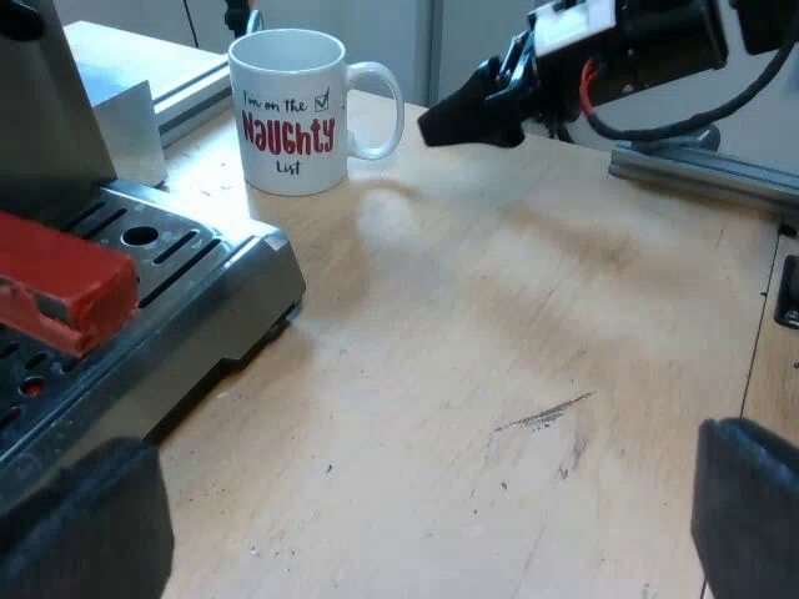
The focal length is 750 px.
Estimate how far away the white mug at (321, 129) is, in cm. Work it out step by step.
Physical size ≈ 11.8 cm
Endpoints: (308, 30), (329, 188)
Size in the image = sqrt((329 - 308)^2 + (188 - 30)^2) = 159 px
Distance = focal length * physical size / size in the image = 750 * 11.8 / 159 = 55.7 cm
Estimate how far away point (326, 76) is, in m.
0.507
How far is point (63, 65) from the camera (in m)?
0.410
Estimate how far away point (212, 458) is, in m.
0.372
